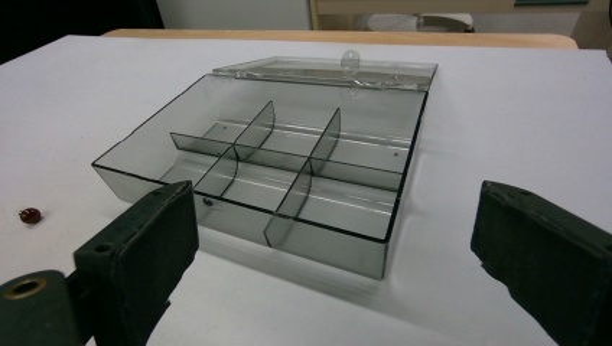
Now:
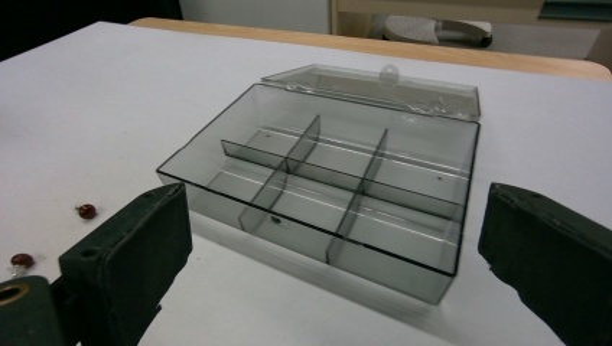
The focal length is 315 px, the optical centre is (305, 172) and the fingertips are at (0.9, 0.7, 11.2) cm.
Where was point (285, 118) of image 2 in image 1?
[241, 109]
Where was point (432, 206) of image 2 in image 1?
[381, 180]
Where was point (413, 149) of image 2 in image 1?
[368, 127]
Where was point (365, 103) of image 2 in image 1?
[313, 82]
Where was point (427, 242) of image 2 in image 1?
[378, 218]
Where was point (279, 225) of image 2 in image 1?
[216, 209]
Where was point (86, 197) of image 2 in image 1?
[31, 201]
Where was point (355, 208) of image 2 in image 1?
[306, 189]
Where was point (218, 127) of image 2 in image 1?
[166, 119]
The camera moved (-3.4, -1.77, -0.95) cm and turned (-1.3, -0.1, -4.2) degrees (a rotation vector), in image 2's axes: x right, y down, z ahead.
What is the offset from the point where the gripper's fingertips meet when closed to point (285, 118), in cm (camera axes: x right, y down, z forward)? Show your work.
Match in image 1: (241, 109)
Lens distortion: small
Without the rotation = (241, 109) rotated by (1.3, 0.1, 4.2) degrees = (246, 97)
Shift in x = 246 - 285 = -39 px
Pixels from centre = 246 - 305 = -59 px
Depth = (focal length · move right - pixels from centre · move ahead) / shift = (315 · (-3.4) - (-59) · (-0.95)) / (-39) = (-1071 - 56.05) / (-39) = -1127.05 / (-39) = 28.9 cm
Right of the camera = (x - centre x) · depth / focal length = (285 - 305) · 28.9 / 315 = -1.8 cm
Down from the camera = (y - centre y) · depth / focal length = (118 - 172) · 28.9 / 315 = -5.0 cm
From the fingertips = (right, down, depth) - fingertips = (-1.8, -5.0, 28.9) - (0.9, 0.7, 11.2) = (-2.7, -5.7, 17.7) cm
Would the fingertips close on that exact spot? no
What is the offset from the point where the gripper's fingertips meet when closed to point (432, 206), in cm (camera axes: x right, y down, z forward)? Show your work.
Match in image 1: (381, 180)
Lens distortion: small
Without the rotation = (381, 180) rotated by (1.3, 0.1, 4.2) degrees = (381, 178)
Shift in x = 381 - 432 = -51 px
Pixels from centre = 381 - 305 = 76 px
Depth = (focal length · move right - pixels from centre · move ahead) / shift = (315 · (-3.4) - 76 · (-0.95)) / (-51) = (-1071 - (-72.2)) / (-51) = -998.8 / (-51) = 19.6 cm
Right of the camera = (x - centre x) · depth / focal length = (432 - 305) · 19.6 / 315 = 7.9 cm
Down from the camera = (y - centre y) · depth / focal length = (206 - 172) · 19.6 / 315 = 2.1 cm
From the fingertips = (right, down, depth) - fingertips = (7.9, 2.1, 19.6) - (0.9, 0.7, 11.2) = (7.0, 1.4, 8.4) cm
Would the fingertips close on that exact spot? no
